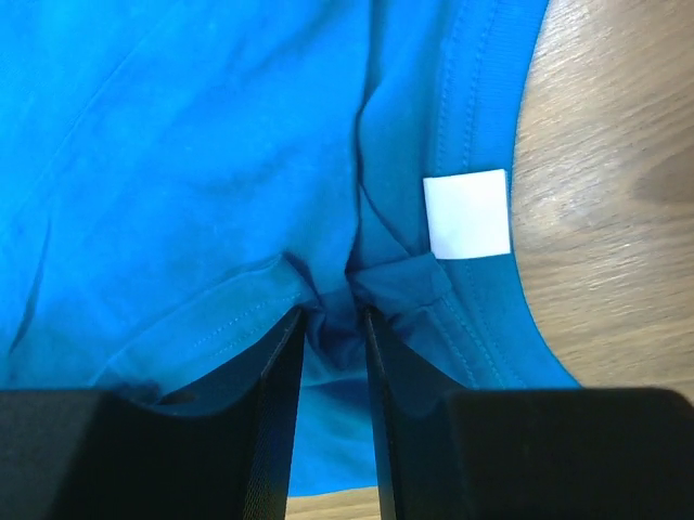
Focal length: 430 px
1. Along the camera axes (x right, y down, z forward), how far is the white tag from the camera in each direction? Give signed values in cm.
(3.4, -1.7, 12.4)
